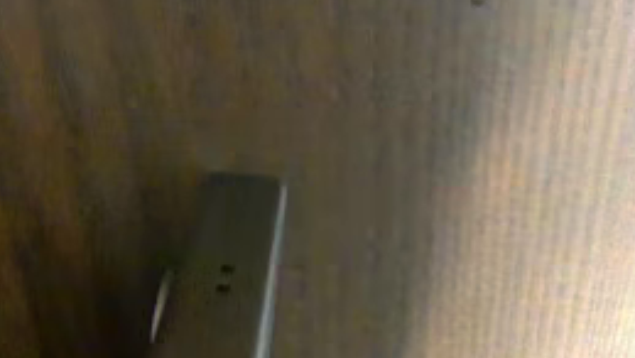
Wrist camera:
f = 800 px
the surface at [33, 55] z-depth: 6.9 centimetres
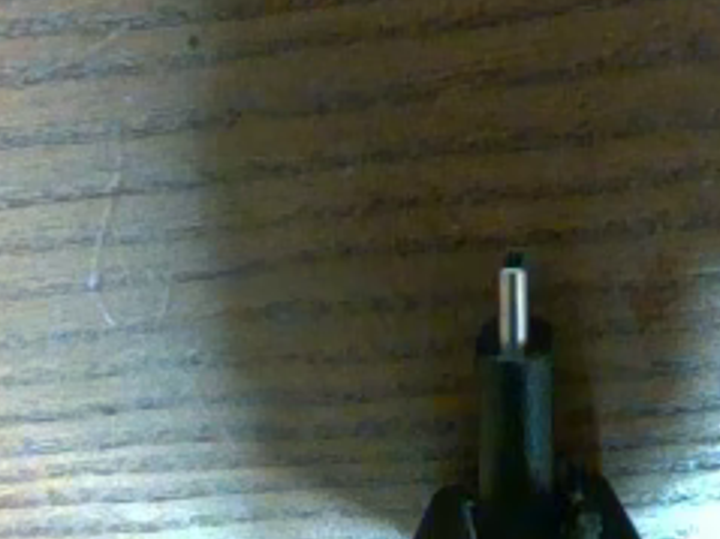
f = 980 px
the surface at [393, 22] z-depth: 8.0 centimetres
